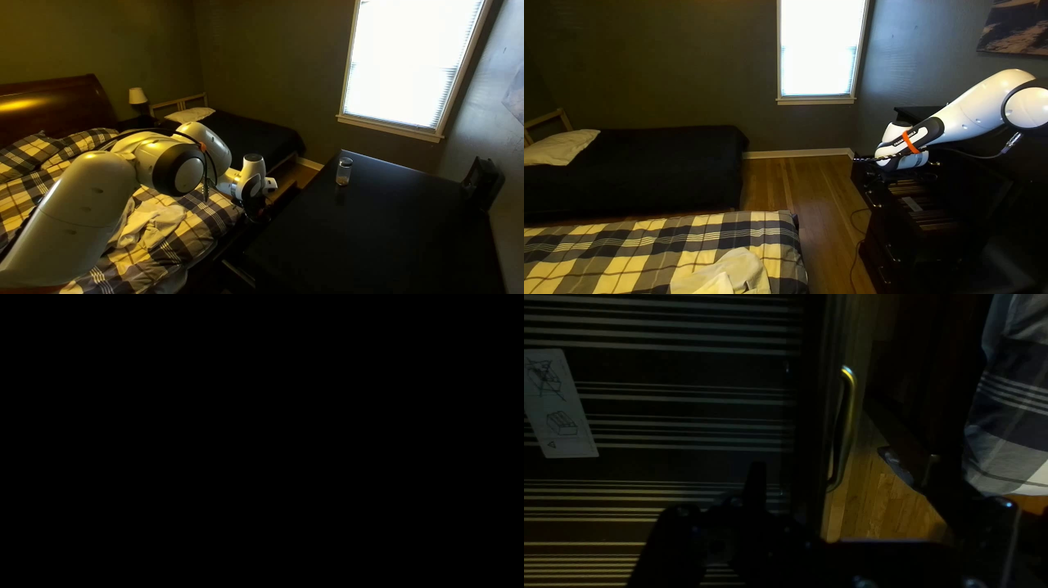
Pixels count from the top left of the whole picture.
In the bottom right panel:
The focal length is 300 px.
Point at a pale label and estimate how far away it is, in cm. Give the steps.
Pixel: (561, 404)
Edge pixels: (532, 349), (570, 458)
Size in pixels = √((570 - 532)² + (458 - 349)²) = 115 px
True size ≈ 9.6 cm
Distance from the camera = focal length × true size / size in pixels = 300 × 9.6 / 115 = 25.0 cm
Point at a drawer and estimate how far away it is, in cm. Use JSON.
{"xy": [687, 465], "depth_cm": 28.4}
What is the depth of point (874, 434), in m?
1.171
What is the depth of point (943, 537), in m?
1.452
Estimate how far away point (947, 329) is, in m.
0.639
